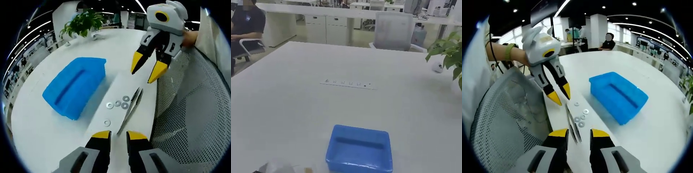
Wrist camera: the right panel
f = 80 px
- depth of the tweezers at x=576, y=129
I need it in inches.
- 7in
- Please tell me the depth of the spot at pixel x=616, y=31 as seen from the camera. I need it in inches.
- 141in
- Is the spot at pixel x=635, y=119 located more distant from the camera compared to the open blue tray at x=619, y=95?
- no
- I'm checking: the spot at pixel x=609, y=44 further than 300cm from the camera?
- no
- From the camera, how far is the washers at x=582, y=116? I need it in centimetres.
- 19cm
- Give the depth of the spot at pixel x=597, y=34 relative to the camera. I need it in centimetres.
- 288cm
